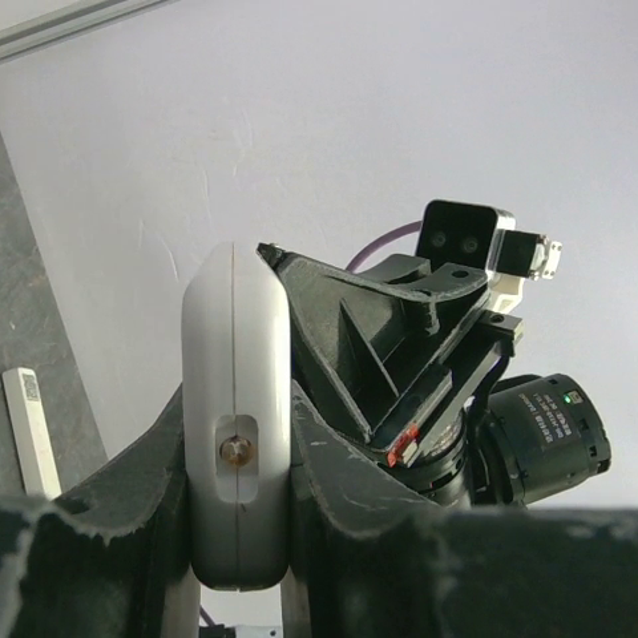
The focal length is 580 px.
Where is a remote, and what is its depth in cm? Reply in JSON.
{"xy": [238, 399], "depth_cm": 8.8}
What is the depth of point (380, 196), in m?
0.79
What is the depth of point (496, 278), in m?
0.30
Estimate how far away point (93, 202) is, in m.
0.81
